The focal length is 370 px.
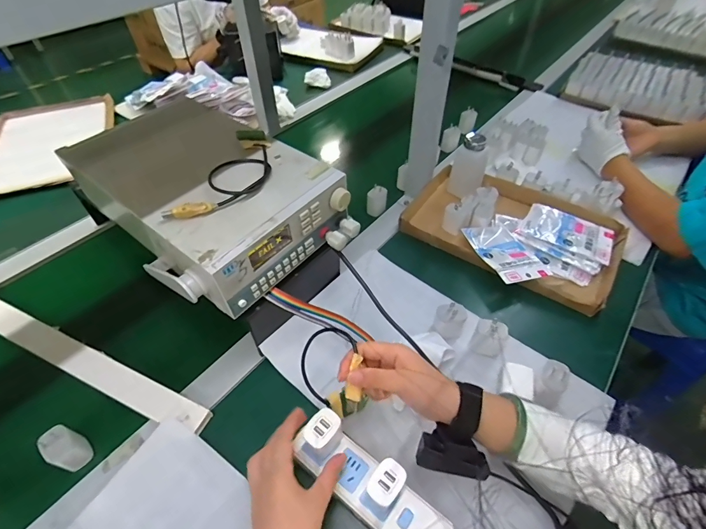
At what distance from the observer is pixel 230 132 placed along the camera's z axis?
1.633ft

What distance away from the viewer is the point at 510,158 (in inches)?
32.53

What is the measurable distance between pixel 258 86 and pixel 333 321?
626 millimetres

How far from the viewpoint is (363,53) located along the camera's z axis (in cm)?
119.7

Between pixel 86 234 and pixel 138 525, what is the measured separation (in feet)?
1.771

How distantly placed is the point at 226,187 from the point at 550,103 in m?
0.992

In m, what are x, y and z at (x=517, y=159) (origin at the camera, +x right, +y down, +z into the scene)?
(0.376, -0.239, 0.832)

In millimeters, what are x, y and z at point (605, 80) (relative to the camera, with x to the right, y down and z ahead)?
(703, -512, 1011)

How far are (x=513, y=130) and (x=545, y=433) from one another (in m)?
0.682

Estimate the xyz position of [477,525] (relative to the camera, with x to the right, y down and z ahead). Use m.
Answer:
(0.153, 0.322, 0.451)

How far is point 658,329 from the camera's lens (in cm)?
83.6

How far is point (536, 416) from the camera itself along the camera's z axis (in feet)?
1.277

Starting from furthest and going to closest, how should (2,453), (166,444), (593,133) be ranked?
(593,133)
(2,453)
(166,444)

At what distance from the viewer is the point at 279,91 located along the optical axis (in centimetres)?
104.7

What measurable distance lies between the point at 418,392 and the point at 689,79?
123.7cm

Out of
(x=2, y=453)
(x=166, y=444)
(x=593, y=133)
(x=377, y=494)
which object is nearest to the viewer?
(x=377, y=494)

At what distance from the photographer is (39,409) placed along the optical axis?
574 mm

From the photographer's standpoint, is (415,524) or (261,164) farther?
(261,164)

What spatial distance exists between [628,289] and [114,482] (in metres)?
0.773

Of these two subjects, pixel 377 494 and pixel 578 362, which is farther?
pixel 578 362

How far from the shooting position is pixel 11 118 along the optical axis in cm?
96.0

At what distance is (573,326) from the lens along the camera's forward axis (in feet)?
1.895

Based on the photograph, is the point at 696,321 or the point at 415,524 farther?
the point at 696,321
